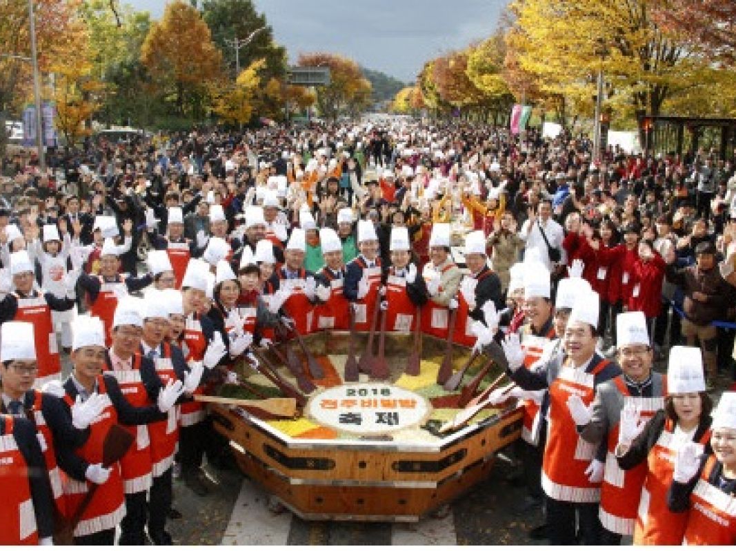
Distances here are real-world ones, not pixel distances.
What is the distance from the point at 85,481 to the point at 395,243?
4.51 m

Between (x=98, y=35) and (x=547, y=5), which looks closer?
(x=547, y=5)

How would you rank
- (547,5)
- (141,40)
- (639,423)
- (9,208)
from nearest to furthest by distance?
(639,423) < (9,208) < (547,5) < (141,40)

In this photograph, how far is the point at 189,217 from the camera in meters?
11.7

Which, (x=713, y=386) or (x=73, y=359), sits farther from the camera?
(x=713, y=386)

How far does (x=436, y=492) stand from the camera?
5753mm

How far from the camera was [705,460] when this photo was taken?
3730 millimetres

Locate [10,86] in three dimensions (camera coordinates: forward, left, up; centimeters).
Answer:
(2719, 1284, 680)

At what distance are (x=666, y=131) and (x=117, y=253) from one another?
22.2 metres

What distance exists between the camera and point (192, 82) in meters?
50.0

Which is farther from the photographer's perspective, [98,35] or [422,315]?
[98,35]

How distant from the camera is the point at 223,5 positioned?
69.8 m

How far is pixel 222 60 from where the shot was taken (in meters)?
56.7

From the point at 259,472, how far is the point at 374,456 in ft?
4.10

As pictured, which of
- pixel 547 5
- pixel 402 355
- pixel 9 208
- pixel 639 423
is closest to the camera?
pixel 639 423

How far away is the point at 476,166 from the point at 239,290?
56.5 feet

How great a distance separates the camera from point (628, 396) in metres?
4.38

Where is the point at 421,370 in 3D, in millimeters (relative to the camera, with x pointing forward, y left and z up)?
(7511, -530, -953)

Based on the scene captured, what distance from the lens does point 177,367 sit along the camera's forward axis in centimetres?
533

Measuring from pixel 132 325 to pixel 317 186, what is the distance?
12037mm

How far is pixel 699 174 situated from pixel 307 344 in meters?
14.6

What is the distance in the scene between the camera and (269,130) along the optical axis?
199 feet

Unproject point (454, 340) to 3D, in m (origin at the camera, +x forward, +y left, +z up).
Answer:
(7.99, -0.92, -0.69)
